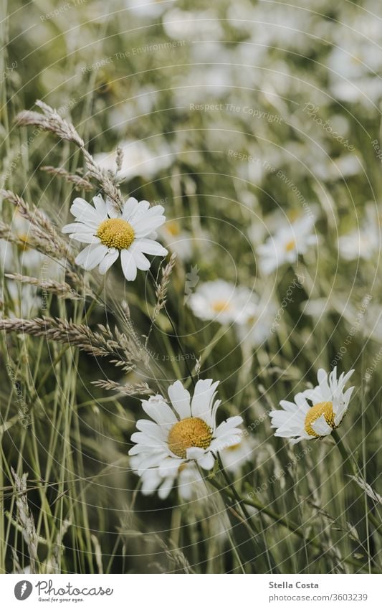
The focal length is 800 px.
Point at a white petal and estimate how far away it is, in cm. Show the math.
Position in the image: (203, 400)
Endpoints: (203, 419), (206, 379)
Apparent span = √((206 − 203)² + (419 − 379)²) = 40 px
Physical span ≈ 1.5 cm
Distance = focal length × physical span / apparent span = 800 × 1.5 / 40 = 30.0 cm
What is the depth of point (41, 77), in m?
0.367
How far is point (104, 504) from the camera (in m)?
0.332
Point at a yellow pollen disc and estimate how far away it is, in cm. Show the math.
Position in the image: (188, 436)
Endpoints: (168, 445), (208, 427)
Apparent span = √((208 − 168)² + (445 − 427)²) = 44 px
Physical span ≈ 1.6 cm
Distance = focal length × physical span / apparent span = 800 × 1.6 / 44 = 29.1 cm
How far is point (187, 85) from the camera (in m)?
0.376
